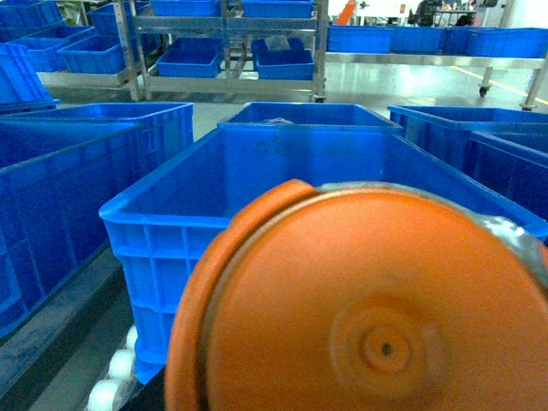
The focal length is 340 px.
Ranking pixel (61, 226) and the orange cap at (368, 308) by depth, the farther comes out as pixel (61, 226).
Between pixel (380, 336) and pixel (14, 287), the greater distance from the camera belongs to pixel (14, 287).
Relative to the camera, pixel (322, 384) sits at a depth of 7.0 centimetres.
